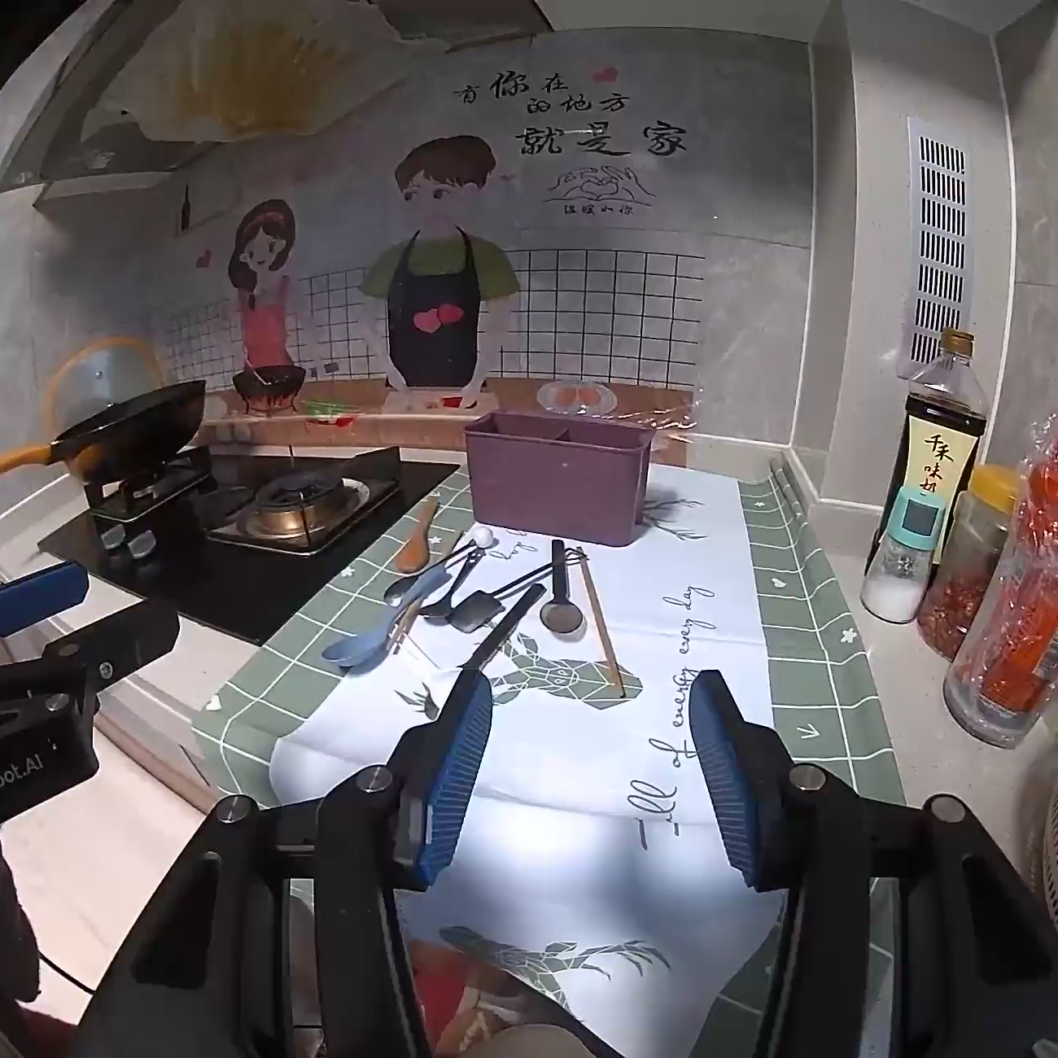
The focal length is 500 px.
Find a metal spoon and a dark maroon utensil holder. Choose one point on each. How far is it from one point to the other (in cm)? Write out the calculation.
Metal spoon: at (560, 615), depth ≈ 39.8 cm
Dark maroon utensil holder: at (555, 475), depth ≈ 48.8 cm
Gap in the image plane ≈ 12.6 cm
Depth gap = 48.8 − 39.8 = 9.0 cm
Total distance = √(gap in the image plane² + depth gap²) = √(12.6² + 9.0²) = 15.5 cm
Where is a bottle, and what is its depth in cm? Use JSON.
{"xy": [944, 427], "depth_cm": 36.2}
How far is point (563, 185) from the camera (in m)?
0.555
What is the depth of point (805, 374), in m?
0.607
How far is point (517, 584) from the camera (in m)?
0.428
